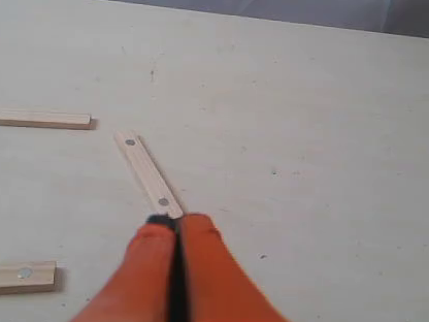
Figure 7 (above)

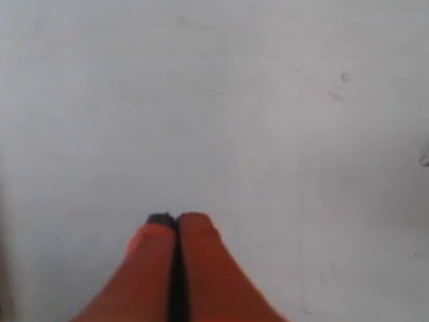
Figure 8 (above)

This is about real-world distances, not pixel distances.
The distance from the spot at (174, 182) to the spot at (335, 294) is 7 cm.
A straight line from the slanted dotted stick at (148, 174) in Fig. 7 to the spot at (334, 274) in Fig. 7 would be 16 cm long.
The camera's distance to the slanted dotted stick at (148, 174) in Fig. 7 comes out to 41 cm.
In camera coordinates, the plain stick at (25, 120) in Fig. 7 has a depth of 44 cm.
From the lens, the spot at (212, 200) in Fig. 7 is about 40 cm away.
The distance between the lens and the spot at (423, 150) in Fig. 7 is 48 cm.
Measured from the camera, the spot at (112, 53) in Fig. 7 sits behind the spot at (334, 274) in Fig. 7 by 20 cm.
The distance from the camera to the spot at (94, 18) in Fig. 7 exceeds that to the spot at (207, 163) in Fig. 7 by 20 cm.
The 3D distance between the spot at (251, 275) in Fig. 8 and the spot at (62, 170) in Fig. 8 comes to 8 cm.
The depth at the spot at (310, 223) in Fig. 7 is 39 cm.
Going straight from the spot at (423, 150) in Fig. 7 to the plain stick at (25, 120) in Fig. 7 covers 36 cm.
